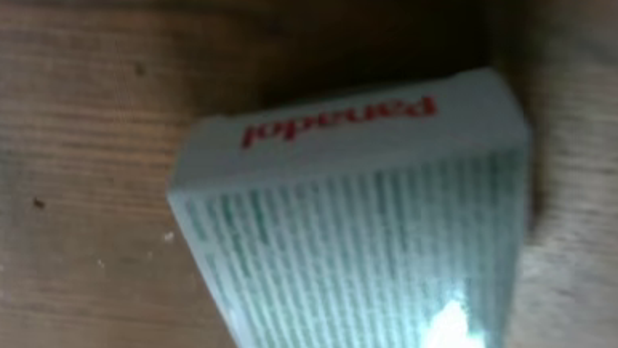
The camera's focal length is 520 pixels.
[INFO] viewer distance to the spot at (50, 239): 12 centimeters
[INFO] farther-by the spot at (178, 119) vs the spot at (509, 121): 3 centimeters
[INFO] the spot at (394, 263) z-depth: 8 centimeters
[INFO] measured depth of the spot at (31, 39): 9 centimeters
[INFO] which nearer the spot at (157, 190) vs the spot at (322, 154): The spot at (322, 154)
